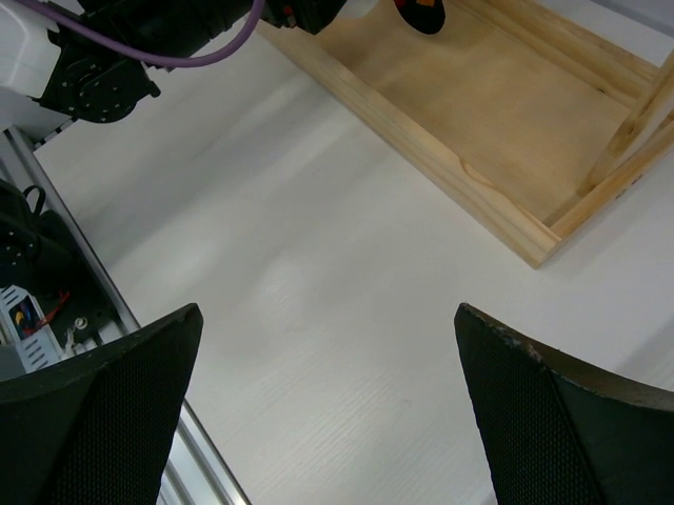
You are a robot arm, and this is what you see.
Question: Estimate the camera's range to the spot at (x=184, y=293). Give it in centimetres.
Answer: 47.4 cm

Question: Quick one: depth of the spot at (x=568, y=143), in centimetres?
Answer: 46.0 cm

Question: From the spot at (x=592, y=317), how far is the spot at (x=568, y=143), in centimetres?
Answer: 19.9 cm

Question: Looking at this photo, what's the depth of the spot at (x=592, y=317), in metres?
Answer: 0.388 m

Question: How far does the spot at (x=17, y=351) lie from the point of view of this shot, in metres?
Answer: 0.479 m

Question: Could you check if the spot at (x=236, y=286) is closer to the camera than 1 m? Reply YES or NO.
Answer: YES

